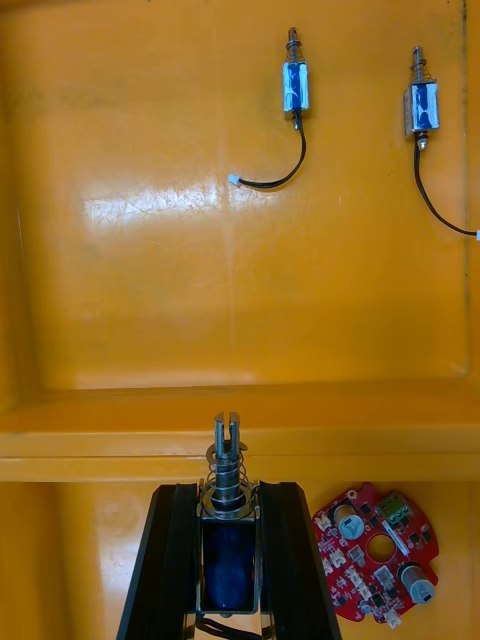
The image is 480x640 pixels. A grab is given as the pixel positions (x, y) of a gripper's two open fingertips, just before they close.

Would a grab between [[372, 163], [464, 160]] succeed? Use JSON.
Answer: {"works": false, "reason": "slips"}

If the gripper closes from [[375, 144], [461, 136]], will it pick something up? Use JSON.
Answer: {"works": true}

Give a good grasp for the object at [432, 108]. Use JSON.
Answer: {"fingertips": [[386, 103], [450, 99]]}

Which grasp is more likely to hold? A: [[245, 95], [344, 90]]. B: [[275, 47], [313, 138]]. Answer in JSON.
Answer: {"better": "A", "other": "slips"}

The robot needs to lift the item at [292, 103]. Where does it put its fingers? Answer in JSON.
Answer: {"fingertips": [[265, 84], [324, 79]]}

